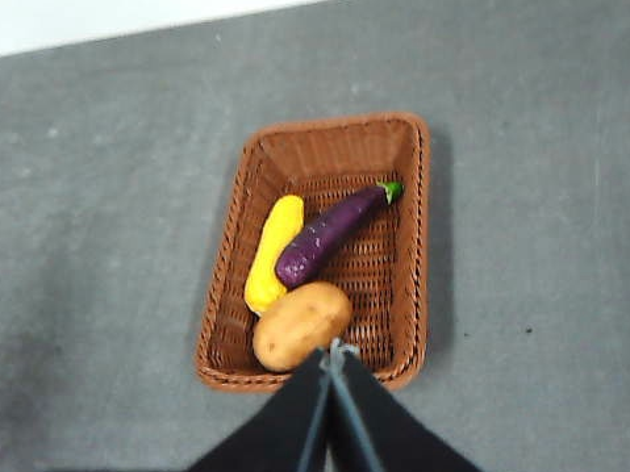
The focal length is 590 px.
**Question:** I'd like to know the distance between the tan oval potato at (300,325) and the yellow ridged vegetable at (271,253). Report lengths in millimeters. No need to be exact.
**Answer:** 84 millimetres.

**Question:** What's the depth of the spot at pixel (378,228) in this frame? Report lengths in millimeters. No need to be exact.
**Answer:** 581 millimetres.

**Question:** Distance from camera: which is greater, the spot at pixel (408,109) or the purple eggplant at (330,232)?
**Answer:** The spot at pixel (408,109).

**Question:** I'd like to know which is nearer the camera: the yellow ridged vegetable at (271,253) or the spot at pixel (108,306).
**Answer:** The yellow ridged vegetable at (271,253).

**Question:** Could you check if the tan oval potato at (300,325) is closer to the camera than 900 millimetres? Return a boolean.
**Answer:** True

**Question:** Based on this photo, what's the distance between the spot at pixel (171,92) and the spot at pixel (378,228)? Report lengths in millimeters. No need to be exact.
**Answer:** 371 millimetres.

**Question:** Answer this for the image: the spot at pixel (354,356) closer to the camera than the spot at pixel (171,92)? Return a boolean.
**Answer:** True

